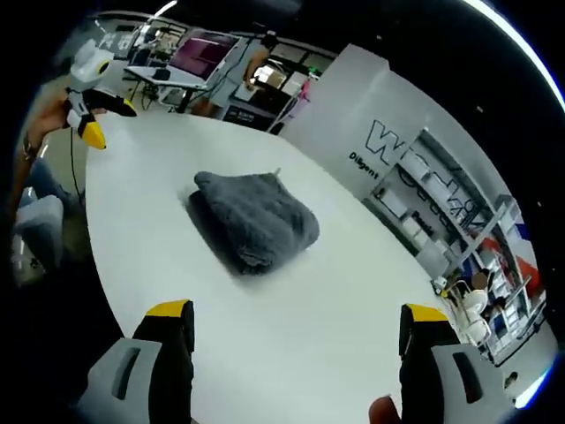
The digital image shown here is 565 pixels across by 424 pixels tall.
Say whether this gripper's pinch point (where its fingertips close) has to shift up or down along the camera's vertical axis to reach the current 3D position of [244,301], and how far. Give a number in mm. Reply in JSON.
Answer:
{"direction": "down", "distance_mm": 47}

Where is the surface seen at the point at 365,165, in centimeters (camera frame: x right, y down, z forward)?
(108.5, -80.2, 251.3)

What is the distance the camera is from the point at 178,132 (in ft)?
1.401

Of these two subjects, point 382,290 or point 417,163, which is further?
point 417,163

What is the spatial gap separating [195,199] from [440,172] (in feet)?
9.785

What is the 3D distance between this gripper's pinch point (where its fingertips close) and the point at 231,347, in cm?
11.5

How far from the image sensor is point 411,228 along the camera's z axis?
6.804ft

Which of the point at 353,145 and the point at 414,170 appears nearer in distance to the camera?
the point at 414,170

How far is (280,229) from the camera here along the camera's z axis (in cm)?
27.8

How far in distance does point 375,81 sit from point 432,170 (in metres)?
1.574

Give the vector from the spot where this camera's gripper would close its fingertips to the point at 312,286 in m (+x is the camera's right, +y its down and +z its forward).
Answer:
(0.025, 0.060, 0.181)

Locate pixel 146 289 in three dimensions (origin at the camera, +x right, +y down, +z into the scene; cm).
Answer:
(-15.6, 7.4, 14.4)

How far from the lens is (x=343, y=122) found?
7.975 ft

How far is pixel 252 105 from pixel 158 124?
212.7cm

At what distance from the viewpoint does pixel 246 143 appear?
2.220ft

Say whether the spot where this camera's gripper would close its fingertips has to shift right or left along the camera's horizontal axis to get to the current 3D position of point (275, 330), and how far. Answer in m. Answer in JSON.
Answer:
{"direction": "left", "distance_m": 0.032}

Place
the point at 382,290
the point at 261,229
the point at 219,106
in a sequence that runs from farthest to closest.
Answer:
the point at 219,106, the point at 382,290, the point at 261,229

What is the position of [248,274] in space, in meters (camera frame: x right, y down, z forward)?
(-0.061, 0.076, 0.250)

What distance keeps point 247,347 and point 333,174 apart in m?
2.798

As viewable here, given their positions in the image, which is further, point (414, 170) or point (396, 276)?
point (414, 170)

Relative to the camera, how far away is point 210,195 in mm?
249

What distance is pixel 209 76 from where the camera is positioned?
49.2 cm

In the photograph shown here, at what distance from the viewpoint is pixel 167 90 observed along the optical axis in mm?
1339

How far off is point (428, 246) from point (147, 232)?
182.7cm

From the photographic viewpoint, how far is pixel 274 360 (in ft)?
0.562

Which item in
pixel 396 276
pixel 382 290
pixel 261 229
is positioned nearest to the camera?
pixel 261 229

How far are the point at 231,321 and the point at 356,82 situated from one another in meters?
3.103
